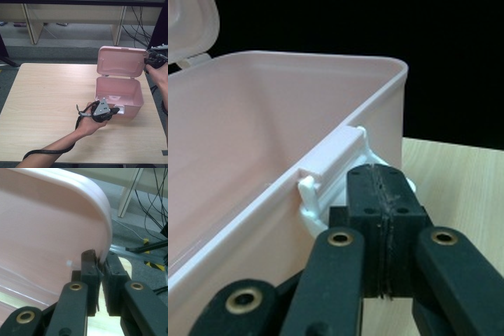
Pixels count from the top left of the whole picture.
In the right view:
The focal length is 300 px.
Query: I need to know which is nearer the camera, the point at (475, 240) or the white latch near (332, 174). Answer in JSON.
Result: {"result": "white latch near (332, 174)"}
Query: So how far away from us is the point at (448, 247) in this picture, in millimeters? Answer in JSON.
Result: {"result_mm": 64}
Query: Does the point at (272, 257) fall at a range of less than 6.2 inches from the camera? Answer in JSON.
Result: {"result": true}
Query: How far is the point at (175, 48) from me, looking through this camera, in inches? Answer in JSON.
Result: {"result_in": 9.1}
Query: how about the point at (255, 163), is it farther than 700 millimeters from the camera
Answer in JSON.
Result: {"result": false}
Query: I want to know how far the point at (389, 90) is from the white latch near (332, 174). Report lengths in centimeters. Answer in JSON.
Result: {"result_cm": 8.6}
